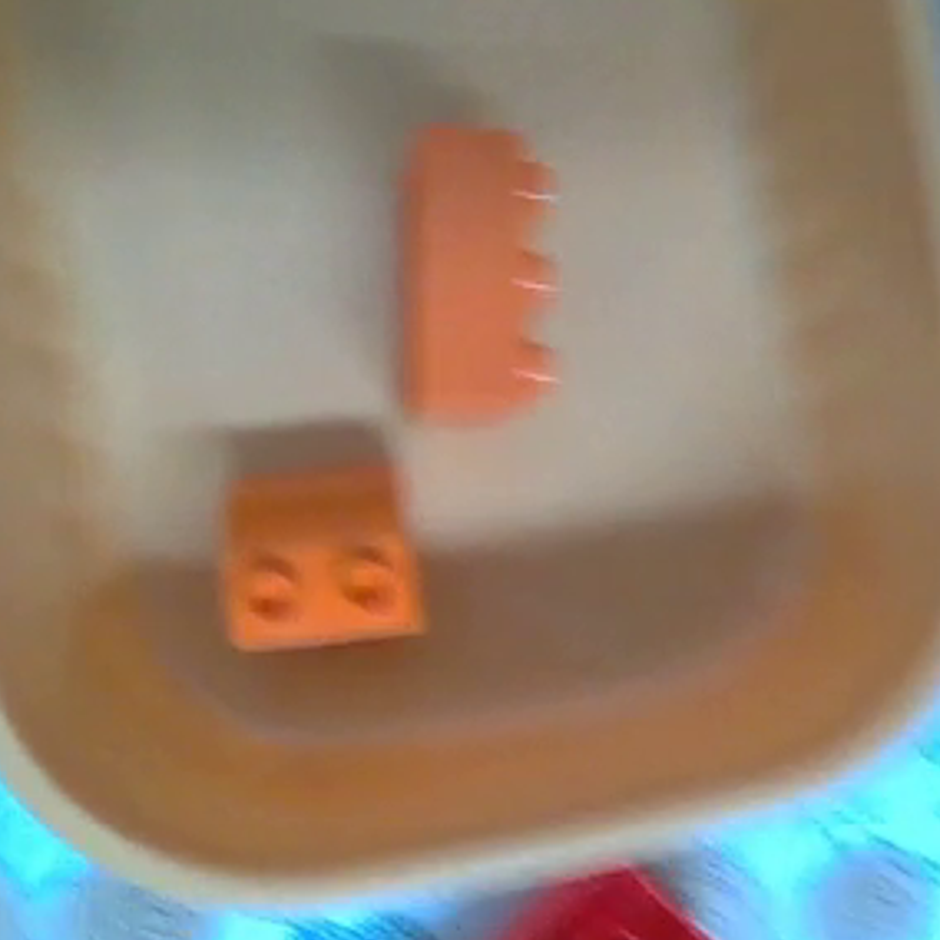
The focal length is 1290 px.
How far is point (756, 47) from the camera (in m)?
0.258
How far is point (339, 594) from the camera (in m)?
0.218
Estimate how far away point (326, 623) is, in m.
0.220
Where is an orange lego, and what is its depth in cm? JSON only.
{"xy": [478, 282], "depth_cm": 22.2}
